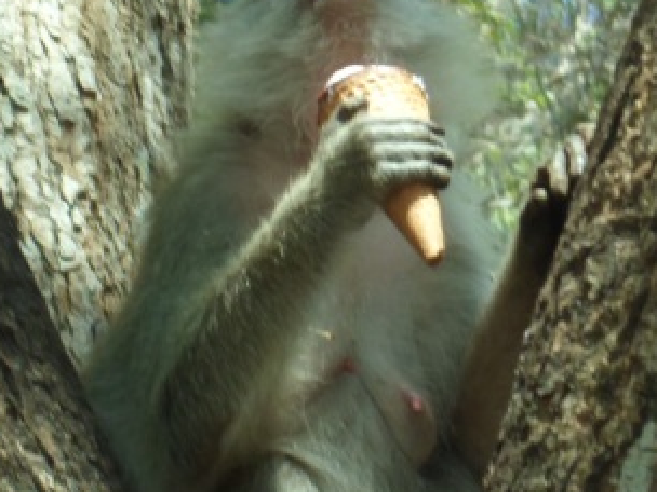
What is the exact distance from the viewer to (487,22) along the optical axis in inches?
446

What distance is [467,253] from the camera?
196 inches

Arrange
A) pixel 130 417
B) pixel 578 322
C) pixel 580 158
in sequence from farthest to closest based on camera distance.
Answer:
1. pixel 130 417
2. pixel 580 158
3. pixel 578 322

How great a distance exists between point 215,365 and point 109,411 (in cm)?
35

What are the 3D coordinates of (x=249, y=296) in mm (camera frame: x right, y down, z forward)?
(-168, 108, 4246)

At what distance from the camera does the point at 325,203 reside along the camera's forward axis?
4128 millimetres

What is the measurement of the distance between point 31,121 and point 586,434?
2.37 m

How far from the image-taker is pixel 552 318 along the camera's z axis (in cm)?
259

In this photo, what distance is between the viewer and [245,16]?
5.32 metres

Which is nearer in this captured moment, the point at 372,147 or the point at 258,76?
the point at 372,147

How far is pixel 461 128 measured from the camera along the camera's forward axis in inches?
208

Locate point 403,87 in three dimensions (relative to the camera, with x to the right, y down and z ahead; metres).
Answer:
(0.16, -0.34, 4.33)

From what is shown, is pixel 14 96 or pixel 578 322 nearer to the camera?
pixel 578 322

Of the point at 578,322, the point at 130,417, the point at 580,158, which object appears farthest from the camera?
the point at 130,417

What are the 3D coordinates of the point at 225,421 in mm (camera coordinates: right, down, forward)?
(-222, 381, 4293)

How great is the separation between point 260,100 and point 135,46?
1.12ft

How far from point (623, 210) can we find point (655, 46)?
0.21 metres

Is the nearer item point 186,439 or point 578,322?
point 578,322

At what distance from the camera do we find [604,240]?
2520 millimetres

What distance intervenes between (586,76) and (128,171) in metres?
8.08

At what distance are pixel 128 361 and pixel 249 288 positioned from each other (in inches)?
15.4

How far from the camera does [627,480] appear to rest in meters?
2.42

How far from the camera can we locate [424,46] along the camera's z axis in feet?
16.9
